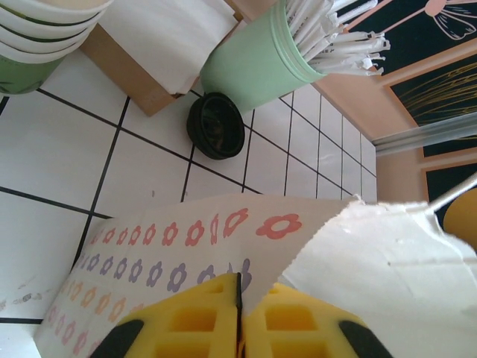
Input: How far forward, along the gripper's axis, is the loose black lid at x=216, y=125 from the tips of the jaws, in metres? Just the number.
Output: 0.336
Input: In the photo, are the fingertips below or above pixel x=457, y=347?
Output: above
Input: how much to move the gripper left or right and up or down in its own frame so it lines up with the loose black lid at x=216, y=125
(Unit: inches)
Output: left by 1.3 and down by 1.7
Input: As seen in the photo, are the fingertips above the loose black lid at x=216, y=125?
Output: no
